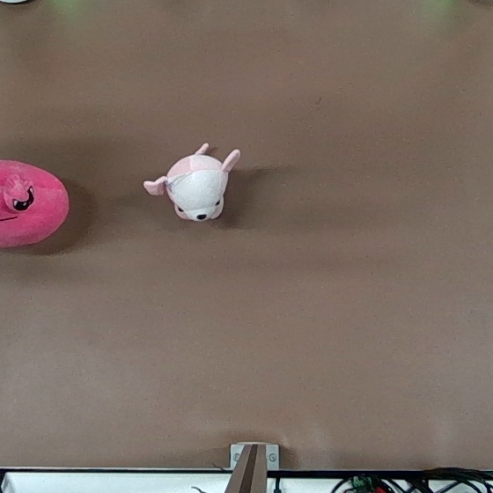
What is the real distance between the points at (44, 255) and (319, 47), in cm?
70.0
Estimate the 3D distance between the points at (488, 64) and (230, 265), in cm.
68.1
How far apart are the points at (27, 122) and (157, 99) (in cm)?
26.8
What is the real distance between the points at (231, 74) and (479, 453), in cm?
83.4
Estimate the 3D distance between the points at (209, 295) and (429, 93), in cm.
60.7
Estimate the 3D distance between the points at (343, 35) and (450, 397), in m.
0.74
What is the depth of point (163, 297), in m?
1.06
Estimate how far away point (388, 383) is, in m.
1.00
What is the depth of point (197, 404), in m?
0.99
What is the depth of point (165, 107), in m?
1.20
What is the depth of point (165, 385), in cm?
100.9
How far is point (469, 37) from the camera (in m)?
1.24
